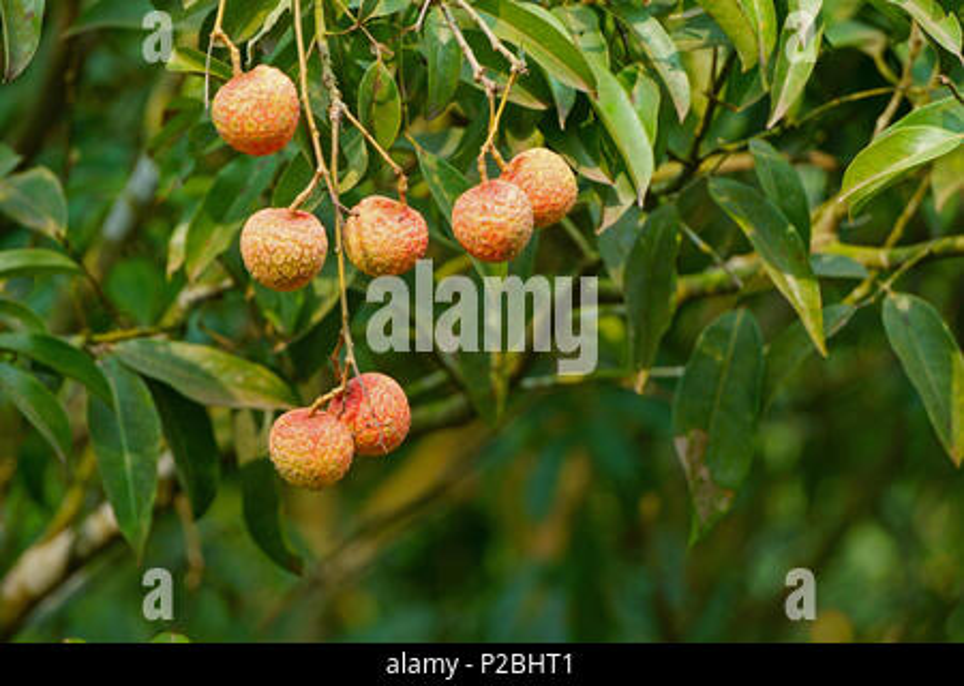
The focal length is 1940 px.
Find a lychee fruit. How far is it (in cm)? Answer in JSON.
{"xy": [258, 110], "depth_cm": 64.6}
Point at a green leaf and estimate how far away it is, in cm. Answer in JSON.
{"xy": [718, 414], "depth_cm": 84.2}
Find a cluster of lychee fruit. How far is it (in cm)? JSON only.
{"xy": [375, 254], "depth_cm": 64.7}
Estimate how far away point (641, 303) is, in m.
0.828
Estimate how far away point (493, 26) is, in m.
0.696
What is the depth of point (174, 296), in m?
1.005
